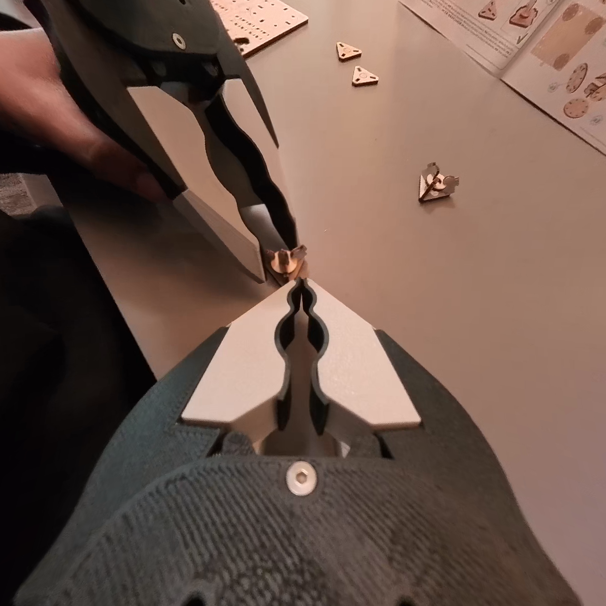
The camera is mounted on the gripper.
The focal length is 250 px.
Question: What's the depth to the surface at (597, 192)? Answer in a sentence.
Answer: I'd estimate 0.235 meters.

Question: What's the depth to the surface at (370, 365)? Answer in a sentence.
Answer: I'd estimate 0.080 meters.

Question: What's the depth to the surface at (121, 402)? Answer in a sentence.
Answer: I'd estimate 0.149 meters.

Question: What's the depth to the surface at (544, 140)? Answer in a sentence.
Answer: I'd estimate 0.255 meters.

